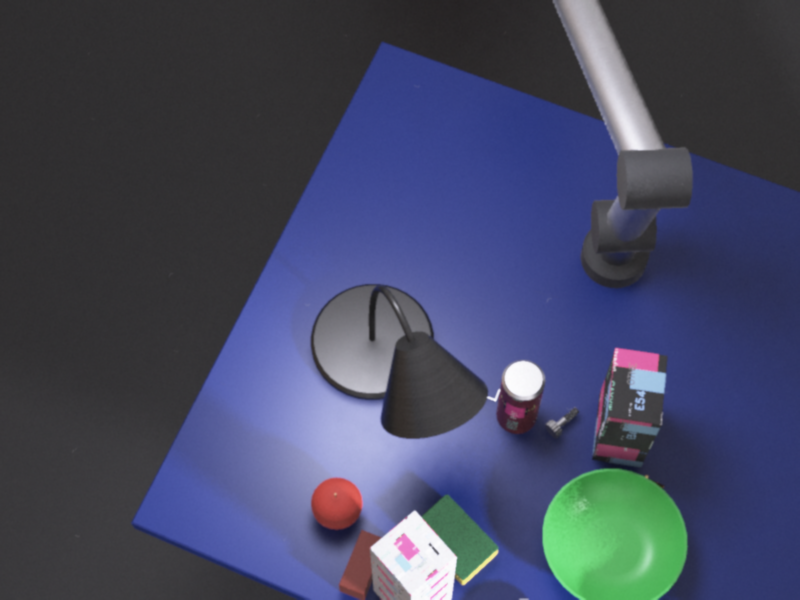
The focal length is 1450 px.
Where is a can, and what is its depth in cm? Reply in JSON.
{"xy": [520, 396], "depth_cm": 175.6}
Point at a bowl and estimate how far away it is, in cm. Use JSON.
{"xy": [614, 537], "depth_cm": 181.5}
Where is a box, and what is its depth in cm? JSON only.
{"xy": [359, 567], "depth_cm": 176.8}
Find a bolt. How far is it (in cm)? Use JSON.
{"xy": [557, 425], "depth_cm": 185.6}
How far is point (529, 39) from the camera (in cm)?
286.1
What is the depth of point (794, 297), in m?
1.954
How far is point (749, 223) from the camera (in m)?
2.001
